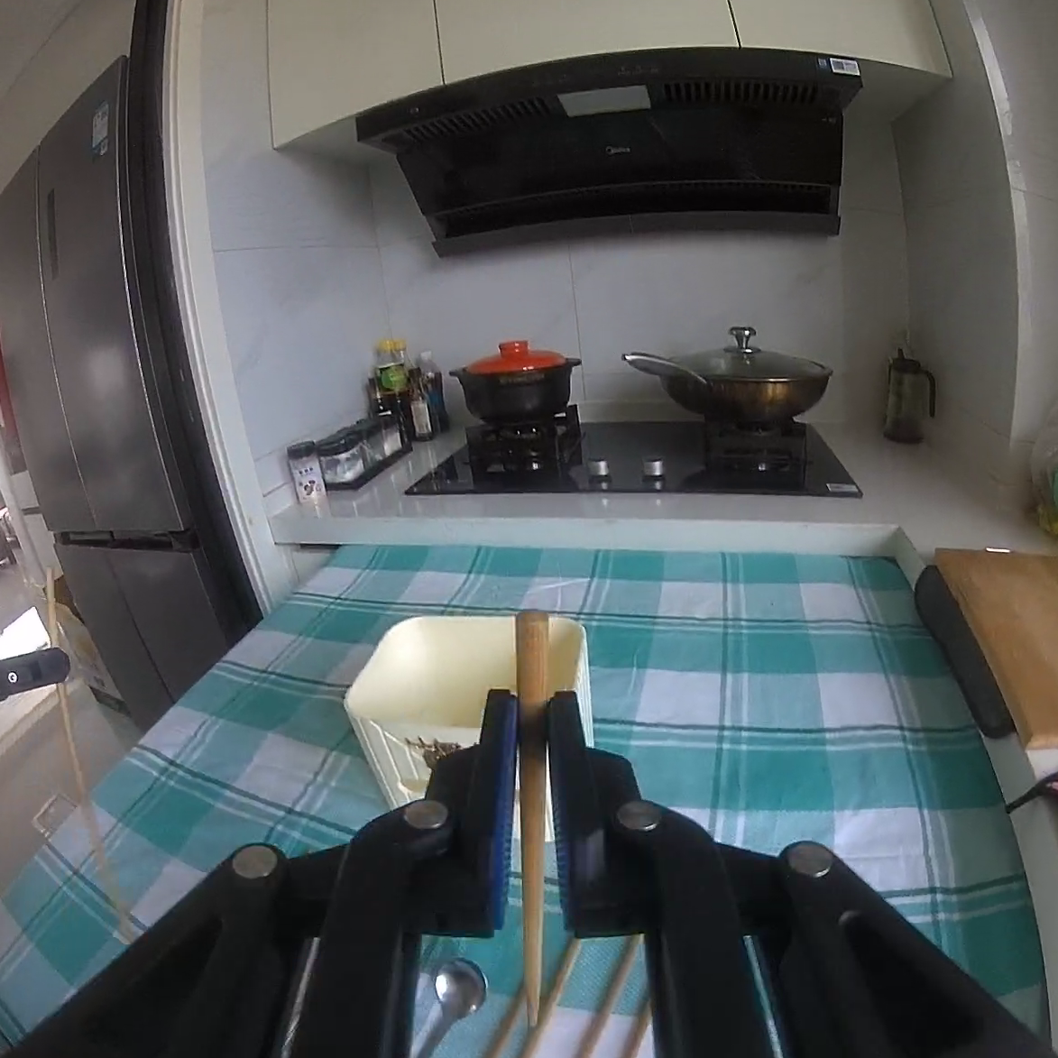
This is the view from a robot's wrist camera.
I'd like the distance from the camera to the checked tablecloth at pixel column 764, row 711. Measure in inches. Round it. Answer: 19 inches from the camera.
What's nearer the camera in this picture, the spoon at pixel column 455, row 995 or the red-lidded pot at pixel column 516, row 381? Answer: It looks like the spoon is nearer.
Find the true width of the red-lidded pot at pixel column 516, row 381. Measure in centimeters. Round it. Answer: That'd be about 21 centimeters.
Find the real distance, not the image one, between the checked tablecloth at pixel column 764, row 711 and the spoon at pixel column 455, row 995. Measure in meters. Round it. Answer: 0.36 meters or so.
